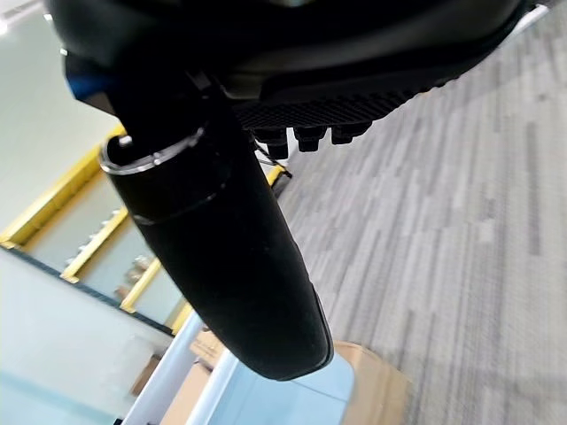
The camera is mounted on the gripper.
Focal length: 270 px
Question: How far does the point at (484, 328) lie from the point of view of this shot?
Answer: roughly 58.5 cm

Question: Camera distance of the point at (560, 98)?
Answer: roughly 79.0 cm

Question: I'd like the distance from the camera to the point at (522, 408).
Answer: roughly 46.1 cm

Question: Distance between the point at (493, 409) and the point at (397, 190) please
Answer: roughly 80.0 cm

Question: What's the camera's distance to the point at (397, 190)?
Answer: roughly 112.8 cm

Question: depth of the point at (493, 409)
Answer: roughly 49.3 cm

Question: please estimate depth for the point at (413, 193)
Answer: roughly 103.8 cm

Question: Quick one: depth of the point at (291, 400)?
Answer: roughly 46.8 cm

